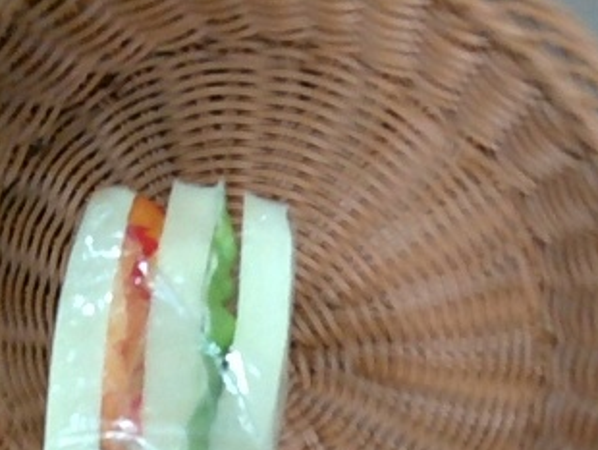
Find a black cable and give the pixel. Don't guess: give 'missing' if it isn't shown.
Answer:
missing
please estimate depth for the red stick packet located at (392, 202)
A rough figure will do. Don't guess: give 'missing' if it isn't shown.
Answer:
missing
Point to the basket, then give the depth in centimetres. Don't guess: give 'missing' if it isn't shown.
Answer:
(471, 309), 27 cm
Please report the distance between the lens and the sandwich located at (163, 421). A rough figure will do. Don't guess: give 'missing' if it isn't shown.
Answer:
13 cm from the camera.
